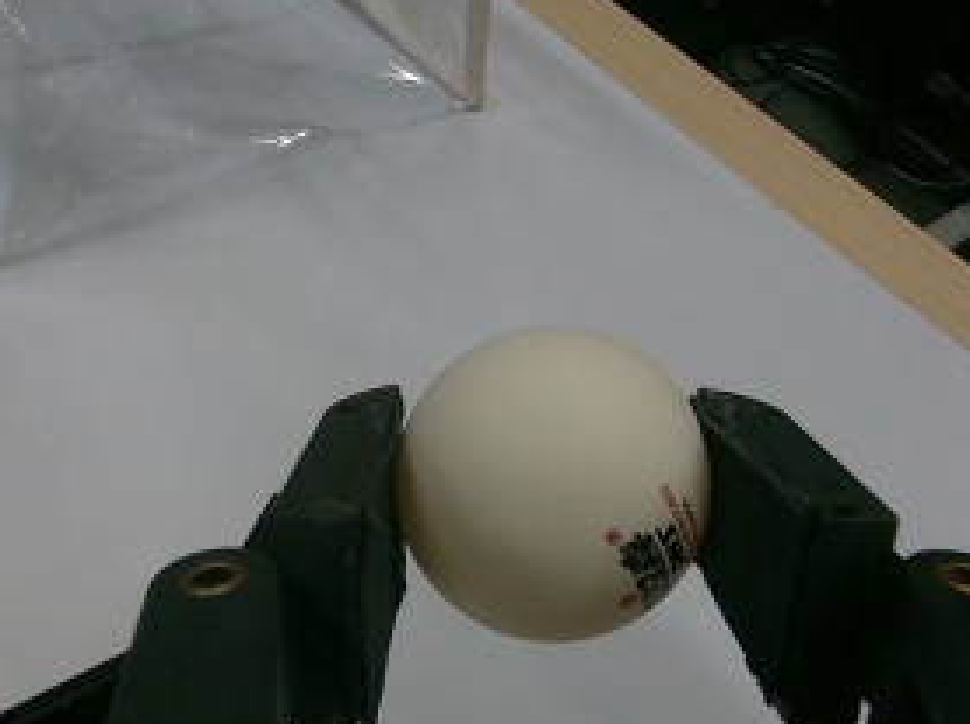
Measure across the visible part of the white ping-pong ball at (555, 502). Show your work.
True size ≈ 3.6 cm
Opposite edges: (555, 330), (555, 641)
Size in the image = 641 - 330 = 311 px
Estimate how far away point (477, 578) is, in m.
0.083
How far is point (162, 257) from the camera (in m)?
0.293
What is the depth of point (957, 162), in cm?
157.8
